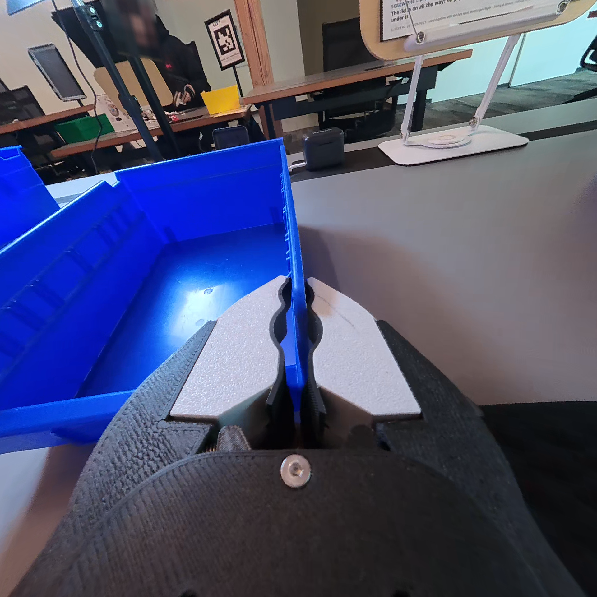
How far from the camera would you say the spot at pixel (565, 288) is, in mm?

around 204 mm

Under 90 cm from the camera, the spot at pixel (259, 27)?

no

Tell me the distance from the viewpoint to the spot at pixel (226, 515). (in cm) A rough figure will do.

around 4 cm

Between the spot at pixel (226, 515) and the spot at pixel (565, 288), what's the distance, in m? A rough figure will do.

around 0.28 m

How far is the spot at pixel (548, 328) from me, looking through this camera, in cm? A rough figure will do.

around 18 cm

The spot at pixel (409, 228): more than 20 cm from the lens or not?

yes

